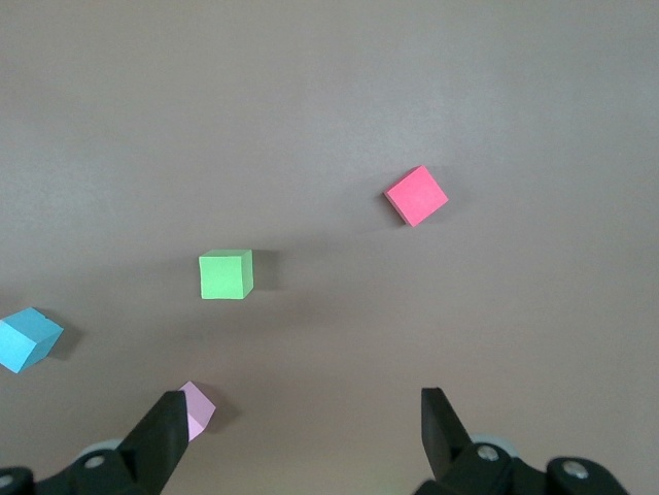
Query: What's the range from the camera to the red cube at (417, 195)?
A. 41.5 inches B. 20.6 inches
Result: B. 20.6 inches
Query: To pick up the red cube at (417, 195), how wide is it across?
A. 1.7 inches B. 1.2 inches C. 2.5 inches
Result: C. 2.5 inches
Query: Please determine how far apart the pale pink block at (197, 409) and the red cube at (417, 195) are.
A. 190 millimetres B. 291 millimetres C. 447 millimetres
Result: C. 447 millimetres
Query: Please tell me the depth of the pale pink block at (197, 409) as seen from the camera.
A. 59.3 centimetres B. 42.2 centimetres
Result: A. 59.3 centimetres
